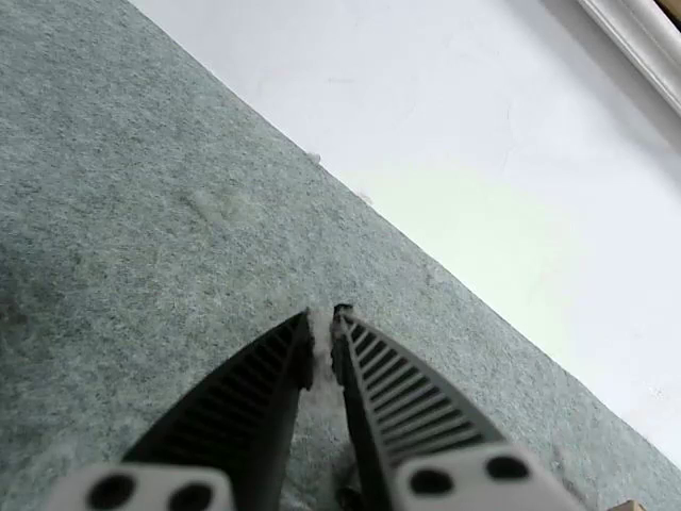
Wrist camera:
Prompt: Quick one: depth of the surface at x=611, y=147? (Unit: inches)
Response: 16.8

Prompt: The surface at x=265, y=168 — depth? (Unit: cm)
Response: 40.2

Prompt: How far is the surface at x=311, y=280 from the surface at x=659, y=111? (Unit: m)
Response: 0.326

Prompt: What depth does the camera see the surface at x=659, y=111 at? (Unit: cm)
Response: 40.4

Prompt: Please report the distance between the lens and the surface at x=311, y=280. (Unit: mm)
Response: 343

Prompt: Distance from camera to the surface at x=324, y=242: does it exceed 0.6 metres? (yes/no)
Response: No

